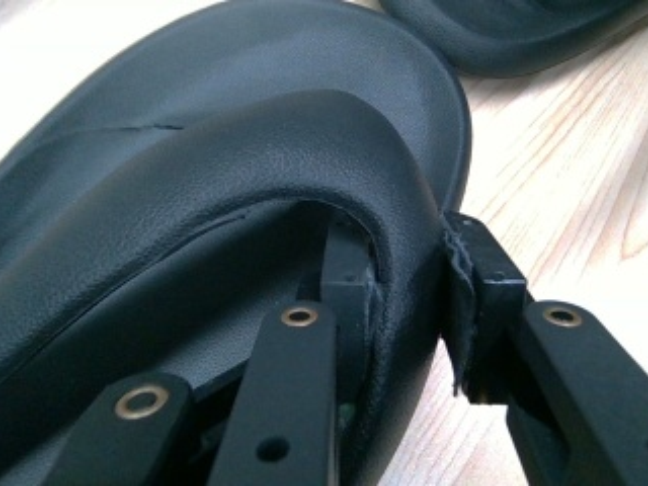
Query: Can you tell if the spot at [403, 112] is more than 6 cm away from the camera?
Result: yes
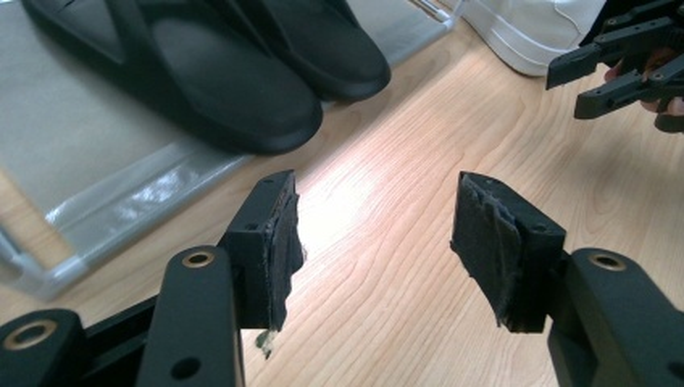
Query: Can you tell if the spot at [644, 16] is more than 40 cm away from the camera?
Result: no
